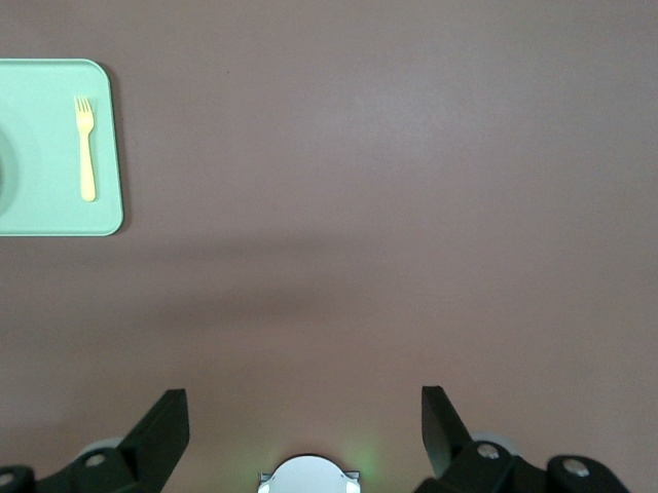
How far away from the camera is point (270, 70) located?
23.25 inches

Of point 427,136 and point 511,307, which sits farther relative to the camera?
point 511,307

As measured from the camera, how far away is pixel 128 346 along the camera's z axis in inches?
26.97

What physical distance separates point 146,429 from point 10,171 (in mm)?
700

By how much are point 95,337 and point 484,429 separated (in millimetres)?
706

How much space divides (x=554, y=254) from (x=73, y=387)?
0.859 metres

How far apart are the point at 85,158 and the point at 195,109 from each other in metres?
0.191

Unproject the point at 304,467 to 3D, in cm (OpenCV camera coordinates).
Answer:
(-4.7, 38.5, 69.2)

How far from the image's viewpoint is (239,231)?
0.641 meters

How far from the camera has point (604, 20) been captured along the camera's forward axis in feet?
1.873

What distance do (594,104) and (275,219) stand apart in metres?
0.519

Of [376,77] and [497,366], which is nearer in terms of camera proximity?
[376,77]

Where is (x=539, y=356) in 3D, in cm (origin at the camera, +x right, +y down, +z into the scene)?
(35.8, 18.7, 68.0)

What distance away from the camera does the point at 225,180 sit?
62.5cm

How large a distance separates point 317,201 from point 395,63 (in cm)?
23.7

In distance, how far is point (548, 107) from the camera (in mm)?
596

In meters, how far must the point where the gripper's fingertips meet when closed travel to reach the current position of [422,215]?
0.506

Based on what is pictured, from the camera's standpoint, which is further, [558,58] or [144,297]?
[144,297]

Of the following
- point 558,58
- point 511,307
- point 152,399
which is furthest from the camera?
point 152,399

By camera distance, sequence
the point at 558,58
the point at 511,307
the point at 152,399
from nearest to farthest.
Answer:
the point at 558,58 → the point at 511,307 → the point at 152,399

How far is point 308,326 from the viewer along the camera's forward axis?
2.209 feet

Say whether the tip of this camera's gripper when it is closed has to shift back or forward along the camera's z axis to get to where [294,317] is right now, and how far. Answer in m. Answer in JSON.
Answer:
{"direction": "forward", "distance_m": 0.507}

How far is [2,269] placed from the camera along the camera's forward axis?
65.9 cm

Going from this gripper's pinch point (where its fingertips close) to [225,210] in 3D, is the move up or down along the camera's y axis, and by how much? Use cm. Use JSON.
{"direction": "up", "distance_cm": 12.1}

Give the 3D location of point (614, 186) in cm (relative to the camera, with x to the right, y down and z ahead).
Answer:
(44.4, -9.7, 61.9)

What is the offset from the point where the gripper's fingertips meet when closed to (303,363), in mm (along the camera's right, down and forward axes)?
(-37, 139, 524)

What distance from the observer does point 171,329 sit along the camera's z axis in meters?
0.677
